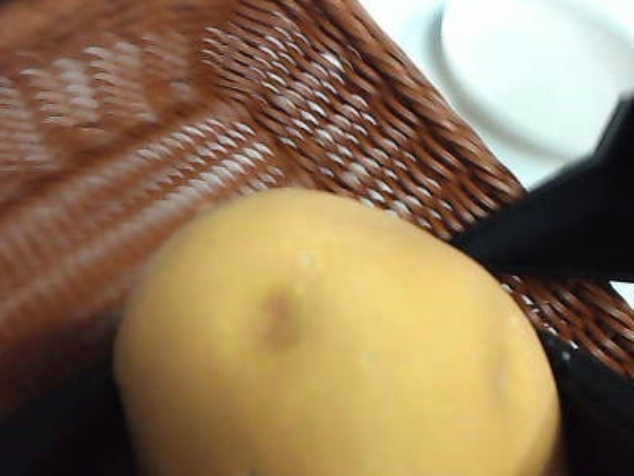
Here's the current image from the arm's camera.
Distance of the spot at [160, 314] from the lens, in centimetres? 9.8 cm
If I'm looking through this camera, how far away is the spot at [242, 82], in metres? 0.324 m
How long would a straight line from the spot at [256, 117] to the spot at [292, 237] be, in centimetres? 23.8 cm
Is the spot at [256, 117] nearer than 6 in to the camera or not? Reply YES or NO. NO
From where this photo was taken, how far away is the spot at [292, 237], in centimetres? 10.0 cm
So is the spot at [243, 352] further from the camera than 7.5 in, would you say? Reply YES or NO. NO
